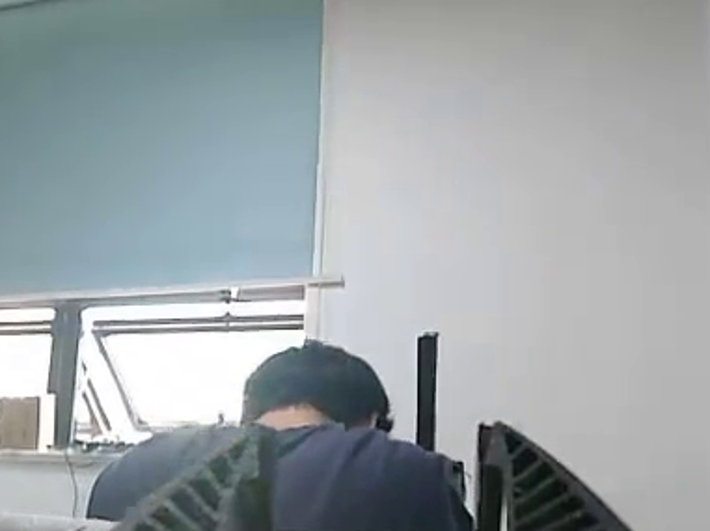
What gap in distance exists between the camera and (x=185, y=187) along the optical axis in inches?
113.56

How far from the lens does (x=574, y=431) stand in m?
2.15

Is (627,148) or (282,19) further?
(282,19)

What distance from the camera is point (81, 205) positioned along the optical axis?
304.9 centimetres

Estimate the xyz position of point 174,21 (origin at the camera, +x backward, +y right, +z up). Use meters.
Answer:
(-3.030, -0.633, 0.855)

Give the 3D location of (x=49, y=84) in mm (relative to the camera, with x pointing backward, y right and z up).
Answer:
(-3208, -1134, 669)

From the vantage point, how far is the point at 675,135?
2211mm

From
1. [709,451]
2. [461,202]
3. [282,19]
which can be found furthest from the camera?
[282,19]

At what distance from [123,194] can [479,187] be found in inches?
51.04

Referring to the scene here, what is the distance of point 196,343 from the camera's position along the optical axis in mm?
2881

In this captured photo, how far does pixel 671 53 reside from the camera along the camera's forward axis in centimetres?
226.2

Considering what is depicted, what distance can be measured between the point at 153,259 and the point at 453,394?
3.859 feet

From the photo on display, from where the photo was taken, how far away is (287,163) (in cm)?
274.0

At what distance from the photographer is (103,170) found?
303.8 centimetres

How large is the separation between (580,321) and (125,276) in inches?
61.36

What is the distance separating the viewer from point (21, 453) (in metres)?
2.96

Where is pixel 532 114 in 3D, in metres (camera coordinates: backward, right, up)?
(-2.391, 0.497, 0.423)

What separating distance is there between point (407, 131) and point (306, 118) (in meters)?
0.38

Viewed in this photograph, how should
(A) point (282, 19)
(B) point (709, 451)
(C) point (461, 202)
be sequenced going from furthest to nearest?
(A) point (282, 19) → (C) point (461, 202) → (B) point (709, 451)

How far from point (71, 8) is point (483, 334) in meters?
2.03

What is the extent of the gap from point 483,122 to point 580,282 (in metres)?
0.55

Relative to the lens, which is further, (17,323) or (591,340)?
(17,323)

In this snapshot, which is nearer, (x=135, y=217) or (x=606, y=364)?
(x=606, y=364)
